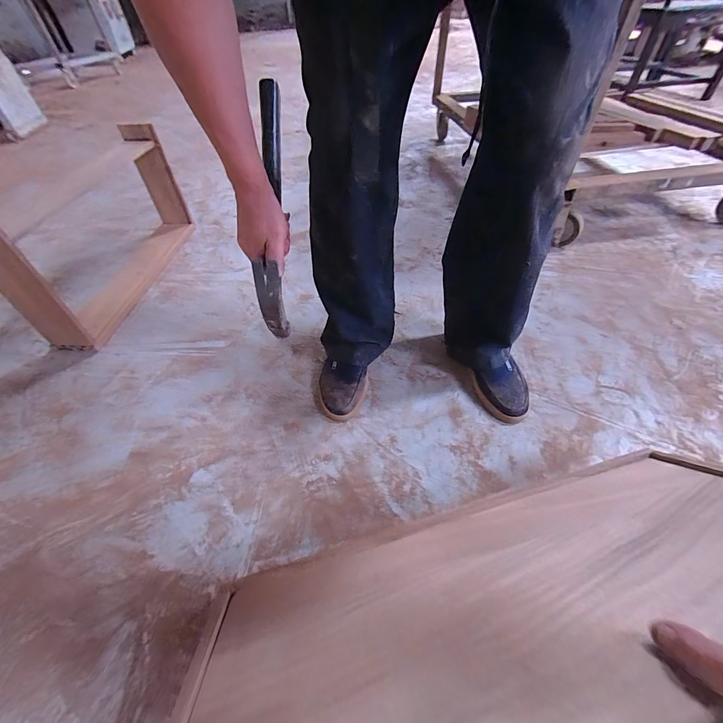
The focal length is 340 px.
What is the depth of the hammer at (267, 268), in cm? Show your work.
Edges: (262, 78), (272, 334)
Physical size across the line of sight: about 37.4 cm
Size in the image = sqrt((272 - 262)^2 + (334 - 78)^2) = 256 px
Depth = focal length * physical size / size in the image = 340 * 37.4 / 256 = 49.7 cm
